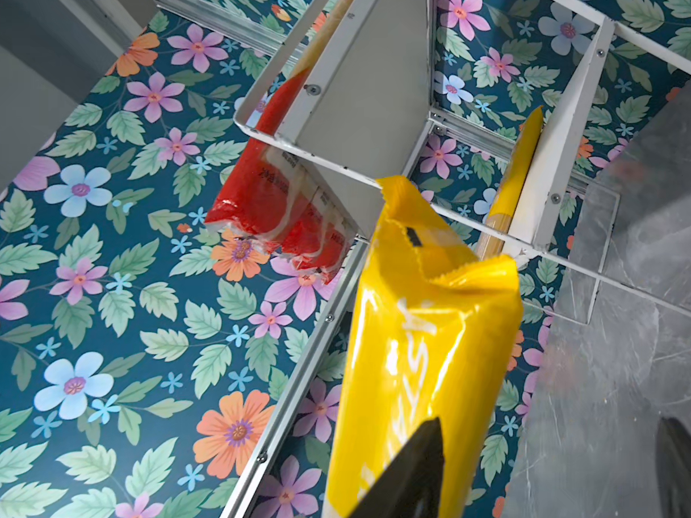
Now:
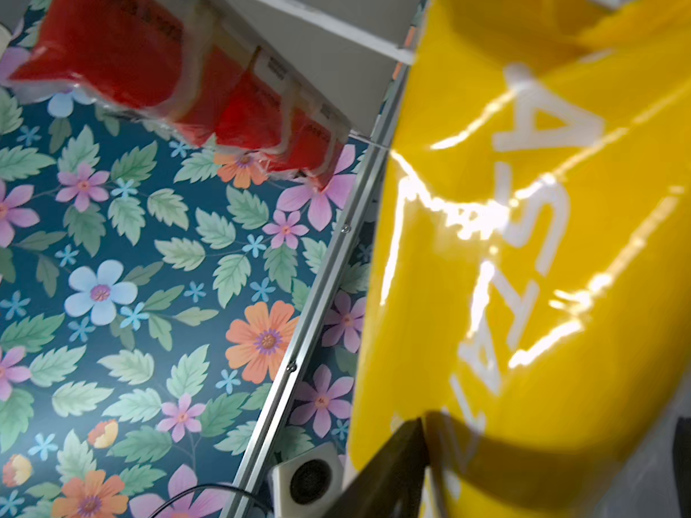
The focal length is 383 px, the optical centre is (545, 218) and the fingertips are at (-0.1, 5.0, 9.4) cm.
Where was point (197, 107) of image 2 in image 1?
[284, 230]
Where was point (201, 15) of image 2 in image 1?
[298, 175]
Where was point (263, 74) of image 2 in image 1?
[317, 203]
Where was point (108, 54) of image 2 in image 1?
[254, 205]
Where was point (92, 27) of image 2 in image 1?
[251, 191]
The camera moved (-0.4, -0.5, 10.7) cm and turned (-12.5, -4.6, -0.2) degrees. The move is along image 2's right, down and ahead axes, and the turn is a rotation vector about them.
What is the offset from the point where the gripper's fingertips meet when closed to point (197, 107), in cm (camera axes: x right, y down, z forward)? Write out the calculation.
In image 1: (284, 230)
Lens distortion: small
Without the rotation = (284, 230) rotated by (12.5, 4.6, 0.2) degrees = (323, 146)
Parallax in x = 323 - 197 = 126 px
Pixels from centre = 323 - 545 = -222 px
Depth = (focal length * move right - pixels from centre * move ahead) / parallax = (383 * (-0.4) - (-222) * 10.7) / 126 = (-153.2 - (-2375.4)) / 126 = 2222.2 / 126 = 17.6 cm
Right of the camera ~ -16.2 cm
Down from the camera ~ -4.8 cm
From the fingertips = (right, down, depth) - fingertips = (-16.2, -4.8, 17.6) - (-0.1, 5.0, 9.4) = (-16.1, -9.8, 8.2) cm
Is that point where the fingertips would close? no
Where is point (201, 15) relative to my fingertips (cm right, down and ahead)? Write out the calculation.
In image 1: (298, 175)
Lens distortion: small
Without the rotation = (298, 175) rotated by (12.5, 4.6, 0.2) degrees = (329, 90)
Parallax in x = 329 - 201 = 128 px
Pixels from centre = 329 - 545 = -216 px
Depth = (focal length * move right - pixels from centre * move ahead) / parallax = (383 * (-0.4) - (-216) * 10.7) / 128 = (-153.2 - (-2311.2)) / 128 = 2158 / 128 = 16.9 cm
Right of the camera ~ -15.3 cm
Down from the camera ~ -8.4 cm
From the fingertips = (right, down, depth) - fingertips = (-15.3, -8.4, 16.9) - (-0.1, 5.0, 9.4) = (-15.2, -13.4, 7.5) cm
Is that point where the fingertips would close? no
